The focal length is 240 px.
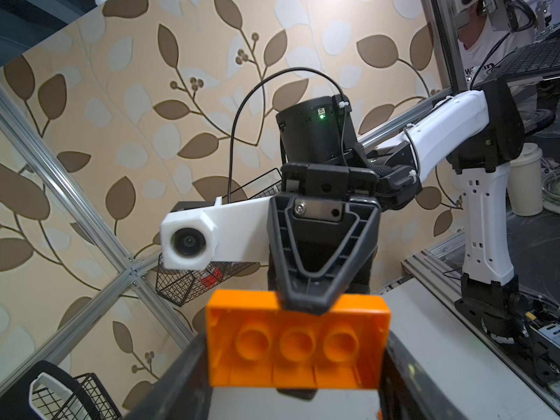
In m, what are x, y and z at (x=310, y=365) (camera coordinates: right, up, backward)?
(0.011, -0.052, -0.083)

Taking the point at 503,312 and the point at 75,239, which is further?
the point at 75,239

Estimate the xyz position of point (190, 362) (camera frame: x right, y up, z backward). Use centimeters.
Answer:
(-2.8, -4.6, -7.7)

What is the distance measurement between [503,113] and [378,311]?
41.2 cm

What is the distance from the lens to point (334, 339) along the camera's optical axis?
0.08m

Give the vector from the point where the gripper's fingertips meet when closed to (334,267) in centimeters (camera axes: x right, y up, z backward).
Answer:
(1.7, 2.8, -0.2)

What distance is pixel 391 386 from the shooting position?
2.97 inches

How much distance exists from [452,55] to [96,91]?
0.88 meters

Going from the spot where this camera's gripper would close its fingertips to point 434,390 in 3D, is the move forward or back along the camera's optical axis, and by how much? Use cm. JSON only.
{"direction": "back", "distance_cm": 3.4}

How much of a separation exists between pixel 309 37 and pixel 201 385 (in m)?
0.68

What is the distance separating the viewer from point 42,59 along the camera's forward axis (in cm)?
56.7

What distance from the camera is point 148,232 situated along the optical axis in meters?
0.68

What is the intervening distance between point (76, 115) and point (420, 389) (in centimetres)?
79.8

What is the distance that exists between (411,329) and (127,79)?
2.921 ft

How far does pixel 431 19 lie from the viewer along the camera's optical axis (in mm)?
568

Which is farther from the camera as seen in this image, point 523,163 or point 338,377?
point 523,163

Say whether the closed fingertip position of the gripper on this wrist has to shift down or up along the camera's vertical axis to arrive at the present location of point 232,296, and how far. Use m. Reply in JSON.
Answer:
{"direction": "up", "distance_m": 0.021}

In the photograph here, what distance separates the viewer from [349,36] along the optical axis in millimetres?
579

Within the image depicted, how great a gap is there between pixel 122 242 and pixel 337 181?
2.353ft

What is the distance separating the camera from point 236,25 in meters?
0.57

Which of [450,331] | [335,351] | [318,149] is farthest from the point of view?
[450,331]

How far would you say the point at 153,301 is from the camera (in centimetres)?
70.7

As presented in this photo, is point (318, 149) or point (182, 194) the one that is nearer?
point (318, 149)

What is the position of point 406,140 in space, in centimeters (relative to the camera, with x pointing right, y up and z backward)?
(15.2, 7.8, -27.1)

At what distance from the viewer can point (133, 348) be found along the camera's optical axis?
0.61 metres

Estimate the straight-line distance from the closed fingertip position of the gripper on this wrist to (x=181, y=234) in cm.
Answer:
13.0

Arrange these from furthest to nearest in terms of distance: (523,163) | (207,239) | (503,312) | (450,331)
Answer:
1. (523,163)
2. (450,331)
3. (503,312)
4. (207,239)
